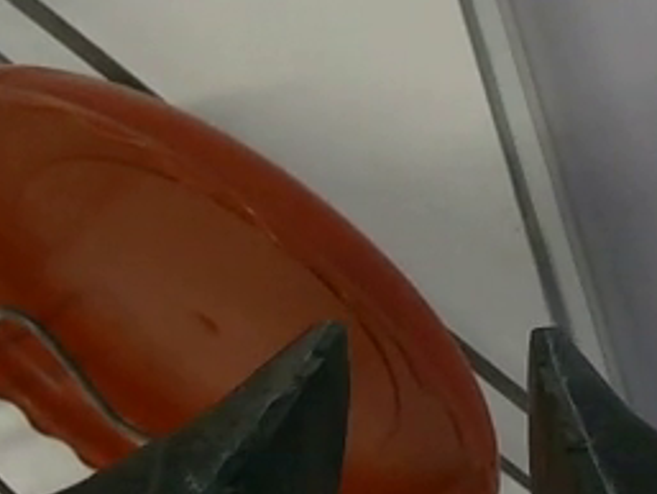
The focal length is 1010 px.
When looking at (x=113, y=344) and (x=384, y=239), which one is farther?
(x=384, y=239)

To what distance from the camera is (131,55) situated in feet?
1.097

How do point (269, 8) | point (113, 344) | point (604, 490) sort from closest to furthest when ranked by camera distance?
1. point (604, 490)
2. point (113, 344)
3. point (269, 8)

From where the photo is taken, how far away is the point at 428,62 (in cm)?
35.6

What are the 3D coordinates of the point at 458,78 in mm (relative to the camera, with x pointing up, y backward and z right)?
(61, -358, 47)

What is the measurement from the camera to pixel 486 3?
1.227 ft

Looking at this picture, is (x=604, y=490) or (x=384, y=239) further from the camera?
(x=384, y=239)

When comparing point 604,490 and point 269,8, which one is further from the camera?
point 269,8

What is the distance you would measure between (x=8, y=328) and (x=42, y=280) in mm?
25

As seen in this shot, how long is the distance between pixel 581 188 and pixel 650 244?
0.036m

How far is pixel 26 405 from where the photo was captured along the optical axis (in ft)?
0.992

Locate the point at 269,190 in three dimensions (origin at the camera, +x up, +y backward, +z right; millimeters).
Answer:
(10, -188, -10)

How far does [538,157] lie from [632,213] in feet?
0.135

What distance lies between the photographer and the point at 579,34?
0.363 meters

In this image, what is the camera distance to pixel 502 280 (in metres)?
0.356

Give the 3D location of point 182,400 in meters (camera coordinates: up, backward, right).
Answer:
(-0.041, -0.280, -0.038)

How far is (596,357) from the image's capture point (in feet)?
1.221

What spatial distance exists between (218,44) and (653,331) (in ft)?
0.617

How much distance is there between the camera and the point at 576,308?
0.370 metres

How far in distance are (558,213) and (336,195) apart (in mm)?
88

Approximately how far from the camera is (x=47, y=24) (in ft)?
1.075

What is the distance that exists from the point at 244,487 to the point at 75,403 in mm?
218

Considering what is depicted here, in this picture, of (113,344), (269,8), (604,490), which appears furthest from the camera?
(269,8)
